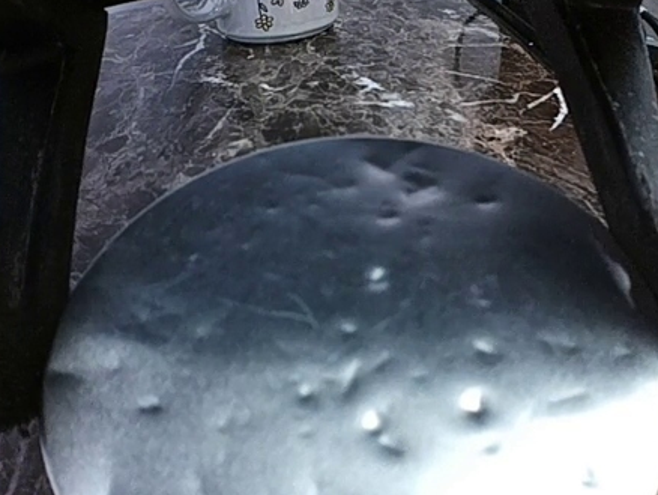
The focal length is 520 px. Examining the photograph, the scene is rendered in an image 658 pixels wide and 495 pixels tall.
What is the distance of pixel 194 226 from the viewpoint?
0.07m

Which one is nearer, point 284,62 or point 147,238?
point 147,238

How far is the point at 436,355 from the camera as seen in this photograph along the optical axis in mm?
56

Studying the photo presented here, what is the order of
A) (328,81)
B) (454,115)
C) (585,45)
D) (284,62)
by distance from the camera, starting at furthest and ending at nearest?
(284,62), (328,81), (454,115), (585,45)

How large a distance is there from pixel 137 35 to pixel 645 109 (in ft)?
1.29

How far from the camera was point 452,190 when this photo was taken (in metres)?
0.07

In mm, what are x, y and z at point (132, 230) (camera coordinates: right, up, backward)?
(-30, 3, -74)

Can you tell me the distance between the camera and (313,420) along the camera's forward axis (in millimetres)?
51

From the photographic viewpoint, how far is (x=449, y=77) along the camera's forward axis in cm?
26.8

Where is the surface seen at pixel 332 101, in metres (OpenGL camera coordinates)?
(0.002, 0.073, -0.251)

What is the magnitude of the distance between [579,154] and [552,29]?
0.460ft

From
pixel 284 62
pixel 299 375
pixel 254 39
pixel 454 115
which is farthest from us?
pixel 254 39

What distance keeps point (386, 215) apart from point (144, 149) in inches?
7.37

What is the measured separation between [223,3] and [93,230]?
0.637 feet

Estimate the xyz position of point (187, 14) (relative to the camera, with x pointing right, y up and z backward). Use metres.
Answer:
(-0.090, 0.145, -0.294)

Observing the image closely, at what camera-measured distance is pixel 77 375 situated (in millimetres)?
57

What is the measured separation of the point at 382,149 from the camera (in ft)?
0.27

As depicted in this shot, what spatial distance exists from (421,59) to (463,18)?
0.10m

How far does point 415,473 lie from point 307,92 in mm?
239

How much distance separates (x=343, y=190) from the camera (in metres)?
0.08

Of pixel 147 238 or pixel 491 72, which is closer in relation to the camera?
pixel 147 238

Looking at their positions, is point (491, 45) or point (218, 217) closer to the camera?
point (218, 217)

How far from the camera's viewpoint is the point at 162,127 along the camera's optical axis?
0.24 m
